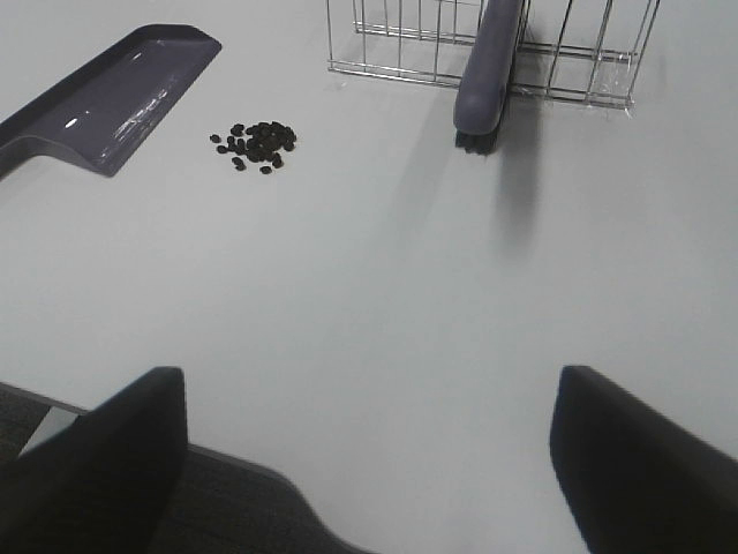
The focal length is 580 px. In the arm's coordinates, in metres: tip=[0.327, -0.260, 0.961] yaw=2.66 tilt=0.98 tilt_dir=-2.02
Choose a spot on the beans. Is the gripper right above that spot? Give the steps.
Beans: pixel (256, 143)
Spot straight below the gripper: below the image
Offset right in the image ≈ -0.107 m
Offset up in the image ≈ 0.346 m
Image right, in the arm's axes = (cos(yaw), sin(yaw)) = (cos(2.66), sin(2.66)) = (-0.886, 0.463)
Image up, in the arm's axes = (-sin(yaw), cos(yaw)) = (-0.463, -0.886)
Move = offset right × image right + offset up × image up = -0.107 × (-0.886, 0.463) + 0.346 × (-0.463, -0.886) = (-0.065, -0.356) m
Goal = tip + move = (0.327, -0.260) + (-0.065, -0.356) = (0.262, -0.616) m
Length of the move = √((-0.065)² + (-0.356)²) = 0.362 m
Lined up (within 0.02 m)? 0.362 ≥ 0.02, so no
